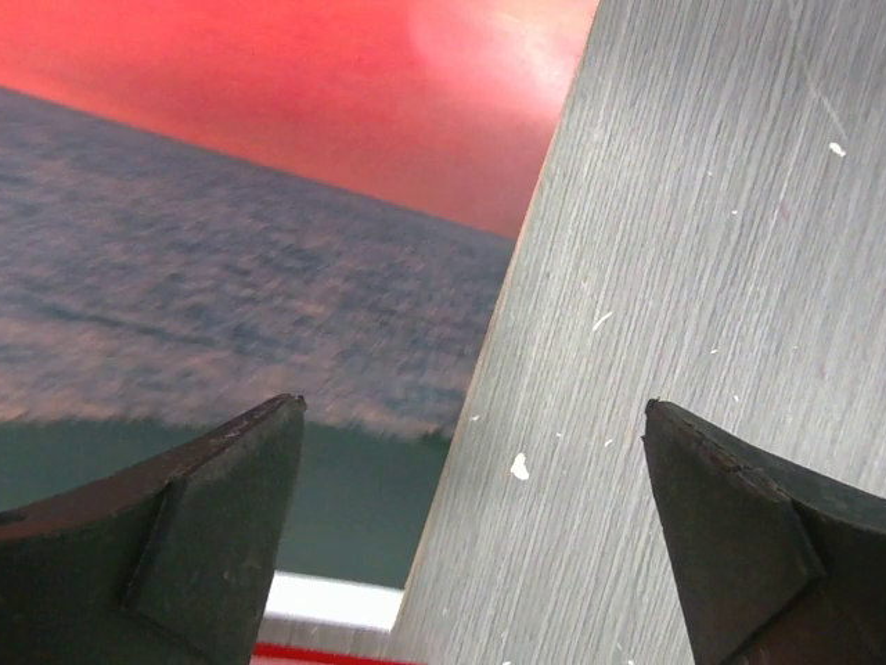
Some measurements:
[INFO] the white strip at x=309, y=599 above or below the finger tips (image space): below
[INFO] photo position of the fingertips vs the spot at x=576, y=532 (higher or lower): higher
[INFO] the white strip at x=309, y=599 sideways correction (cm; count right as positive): -5.9
